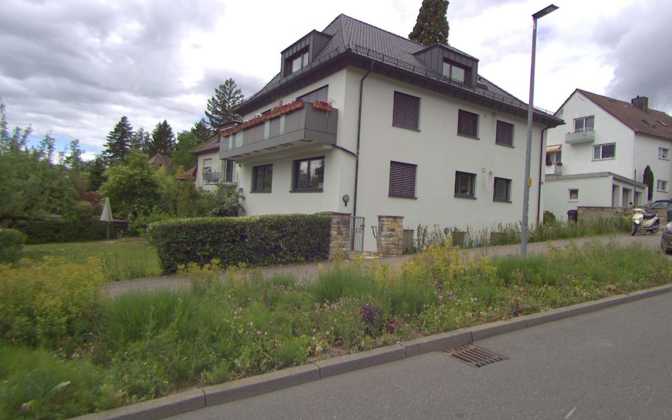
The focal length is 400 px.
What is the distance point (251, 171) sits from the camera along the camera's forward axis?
22.1 m

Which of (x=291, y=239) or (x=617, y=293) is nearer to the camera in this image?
(x=617, y=293)

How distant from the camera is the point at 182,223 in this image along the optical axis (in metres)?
8.75

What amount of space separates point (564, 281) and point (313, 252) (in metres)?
5.83

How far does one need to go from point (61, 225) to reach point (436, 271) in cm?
2060

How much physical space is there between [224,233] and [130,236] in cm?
1360

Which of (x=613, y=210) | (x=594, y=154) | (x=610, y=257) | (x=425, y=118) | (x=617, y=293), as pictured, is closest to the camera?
(x=617, y=293)

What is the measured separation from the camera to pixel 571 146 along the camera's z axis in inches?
1496

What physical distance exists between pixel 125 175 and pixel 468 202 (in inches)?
710

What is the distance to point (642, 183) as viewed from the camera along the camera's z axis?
30.0m

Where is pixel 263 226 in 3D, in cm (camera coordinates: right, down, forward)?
(-178, 39, 968)

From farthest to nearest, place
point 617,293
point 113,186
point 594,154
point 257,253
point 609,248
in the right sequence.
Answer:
point 594,154 → point 113,186 → point 257,253 → point 609,248 → point 617,293

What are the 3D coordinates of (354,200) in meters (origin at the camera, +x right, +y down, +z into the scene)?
(0.71, -0.35, 15.28)

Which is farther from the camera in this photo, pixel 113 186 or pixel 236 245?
pixel 113 186

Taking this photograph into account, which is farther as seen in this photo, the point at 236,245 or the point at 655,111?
the point at 655,111

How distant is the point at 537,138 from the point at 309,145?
45.3 ft

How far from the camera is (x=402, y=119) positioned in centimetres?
1664

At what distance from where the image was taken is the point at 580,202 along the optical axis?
22317 mm

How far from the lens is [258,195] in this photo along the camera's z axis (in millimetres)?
20926

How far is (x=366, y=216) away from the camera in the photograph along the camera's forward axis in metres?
15.6

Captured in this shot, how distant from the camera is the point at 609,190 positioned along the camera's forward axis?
26302 mm

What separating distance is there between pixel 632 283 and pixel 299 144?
39.5ft

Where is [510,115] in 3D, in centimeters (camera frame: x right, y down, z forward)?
(907, -473, 2067)
